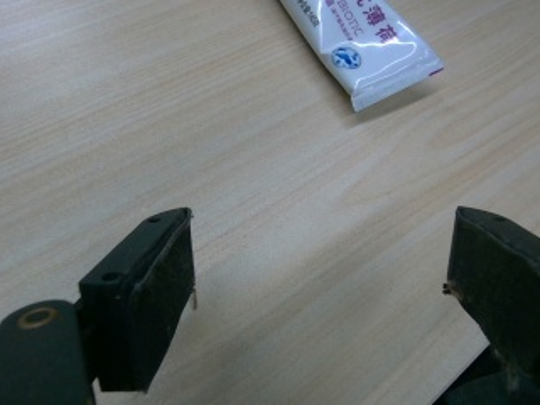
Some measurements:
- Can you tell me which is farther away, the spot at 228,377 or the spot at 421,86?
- the spot at 421,86
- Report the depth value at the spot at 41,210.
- 5 in
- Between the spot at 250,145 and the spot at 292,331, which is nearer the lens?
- the spot at 292,331
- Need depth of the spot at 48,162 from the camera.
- 5 in
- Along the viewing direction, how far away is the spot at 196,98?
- 6 in
